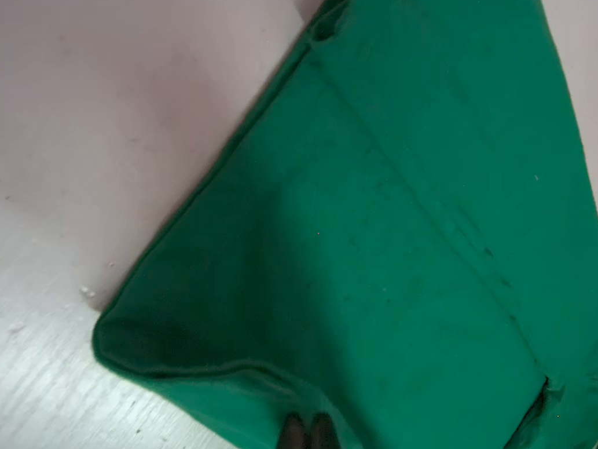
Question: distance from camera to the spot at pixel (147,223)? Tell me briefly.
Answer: The z-distance from the camera to the spot at pixel (147,223) is 133 mm.

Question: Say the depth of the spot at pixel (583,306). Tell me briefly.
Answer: The spot at pixel (583,306) is at a depth of 332 mm.

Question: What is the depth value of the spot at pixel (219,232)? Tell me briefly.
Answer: The z-distance from the camera to the spot at pixel (219,232) is 145 mm.

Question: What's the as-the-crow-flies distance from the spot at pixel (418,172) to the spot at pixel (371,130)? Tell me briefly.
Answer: Between the spot at pixel (418,172) and the spot at pixel (371,130), the distance is 36 mm.

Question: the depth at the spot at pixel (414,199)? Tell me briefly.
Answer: In this image, the depth of the spot at pixel (414,199) is roughly 186 mm.

